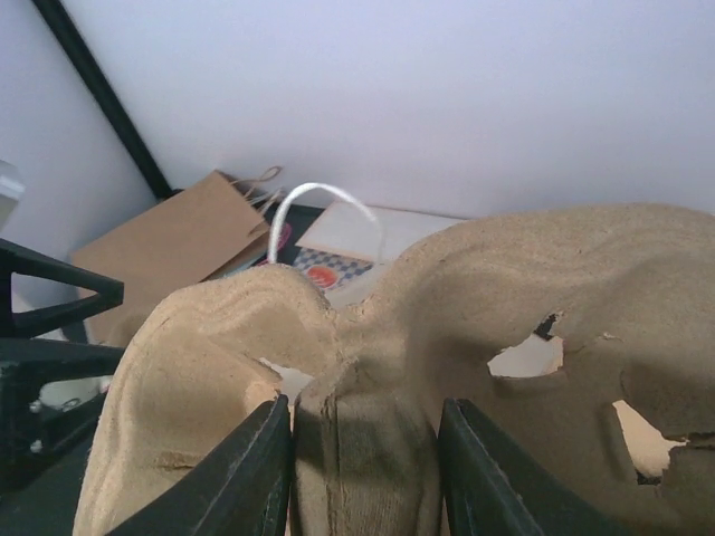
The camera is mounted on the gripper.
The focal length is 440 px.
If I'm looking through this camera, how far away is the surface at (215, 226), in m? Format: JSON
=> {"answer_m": 0.745}
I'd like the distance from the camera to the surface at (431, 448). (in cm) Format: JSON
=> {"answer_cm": 8.0}
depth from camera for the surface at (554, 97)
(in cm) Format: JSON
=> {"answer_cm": 52.3}
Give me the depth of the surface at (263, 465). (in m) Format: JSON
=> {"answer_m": 0.071}
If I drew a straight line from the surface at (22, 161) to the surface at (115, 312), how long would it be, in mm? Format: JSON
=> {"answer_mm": 293}
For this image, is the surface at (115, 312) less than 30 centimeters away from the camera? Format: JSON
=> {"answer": false}
